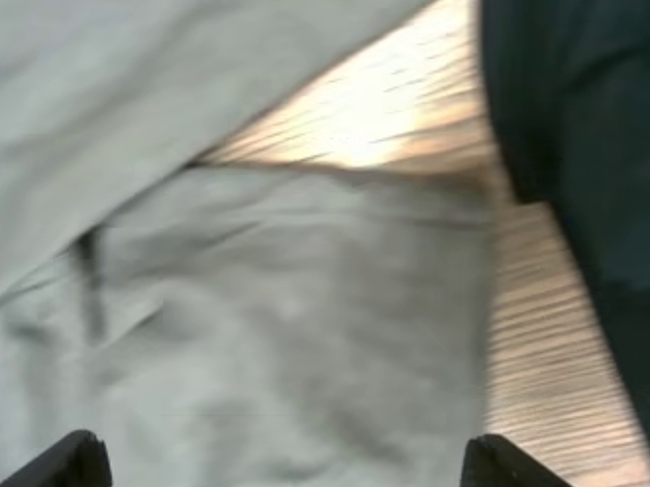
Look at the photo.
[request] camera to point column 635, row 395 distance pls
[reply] About 25.0 cm.
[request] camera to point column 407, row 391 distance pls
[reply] About 27.1 cm.
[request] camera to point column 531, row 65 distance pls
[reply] About 22.1 cm.
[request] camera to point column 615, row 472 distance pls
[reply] About 26.3 cm.
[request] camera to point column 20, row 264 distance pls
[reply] About 29.0 cm.
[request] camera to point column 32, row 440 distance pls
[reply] About 31.7 cm.
